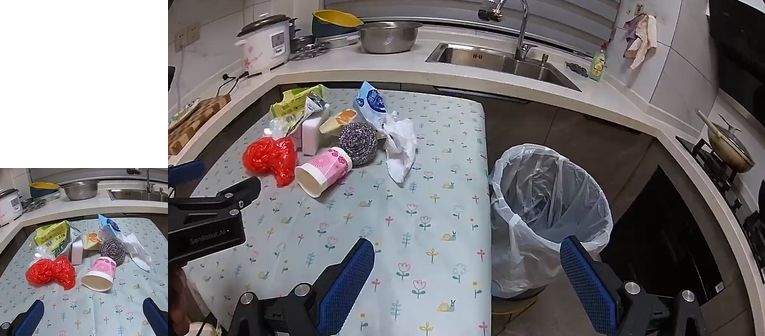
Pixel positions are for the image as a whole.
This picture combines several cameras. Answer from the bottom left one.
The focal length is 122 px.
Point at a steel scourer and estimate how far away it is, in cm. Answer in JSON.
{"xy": [113, 252], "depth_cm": 33.7}
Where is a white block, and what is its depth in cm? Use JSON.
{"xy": [77, 252], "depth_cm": 35.2}
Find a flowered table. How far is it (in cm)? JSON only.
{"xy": [92, 323], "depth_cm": 24.2}
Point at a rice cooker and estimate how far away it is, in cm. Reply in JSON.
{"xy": [5, 204], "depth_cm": 56.1}
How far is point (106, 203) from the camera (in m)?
0.608
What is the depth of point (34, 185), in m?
0.838
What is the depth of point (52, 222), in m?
0.651
